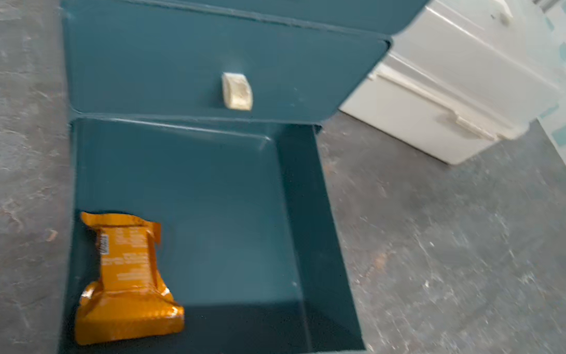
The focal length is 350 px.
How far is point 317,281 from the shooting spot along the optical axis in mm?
279

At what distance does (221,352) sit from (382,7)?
222mm

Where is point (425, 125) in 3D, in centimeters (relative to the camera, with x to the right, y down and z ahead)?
(15.1, -5.0, 43.2)

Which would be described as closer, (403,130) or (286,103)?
(286,103)

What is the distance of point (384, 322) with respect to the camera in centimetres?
32.1

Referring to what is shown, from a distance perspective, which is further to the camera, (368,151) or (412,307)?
(368,151)

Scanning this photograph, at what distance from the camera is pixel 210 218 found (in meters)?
0.286

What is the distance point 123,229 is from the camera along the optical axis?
22.6 cm

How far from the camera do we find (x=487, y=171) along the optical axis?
1.713 feet

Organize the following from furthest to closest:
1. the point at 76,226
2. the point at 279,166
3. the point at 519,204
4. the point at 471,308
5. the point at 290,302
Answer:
the point at 519,204
the point at 471,308
the point at 279,166
the point at 290,302
the point at 76,226

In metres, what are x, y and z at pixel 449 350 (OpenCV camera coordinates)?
(0.149, 0.151, 0.340)

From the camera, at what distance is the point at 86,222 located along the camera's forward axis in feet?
0.721

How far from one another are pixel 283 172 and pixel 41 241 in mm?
212

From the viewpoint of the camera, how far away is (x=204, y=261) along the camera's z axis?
0.865 ft

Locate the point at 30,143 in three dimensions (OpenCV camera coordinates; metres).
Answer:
(-0.197, -0.026, 0.244)

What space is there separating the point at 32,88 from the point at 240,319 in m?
0.248

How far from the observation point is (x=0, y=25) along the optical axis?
0.281 meters

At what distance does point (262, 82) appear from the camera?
0.226m

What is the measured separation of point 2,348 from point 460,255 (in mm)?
429

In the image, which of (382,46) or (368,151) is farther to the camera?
(368,151)

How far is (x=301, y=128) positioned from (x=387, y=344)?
190 mm

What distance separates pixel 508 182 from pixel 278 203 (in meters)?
0.361

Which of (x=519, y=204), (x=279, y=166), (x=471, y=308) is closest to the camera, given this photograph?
(x=279, y=166)
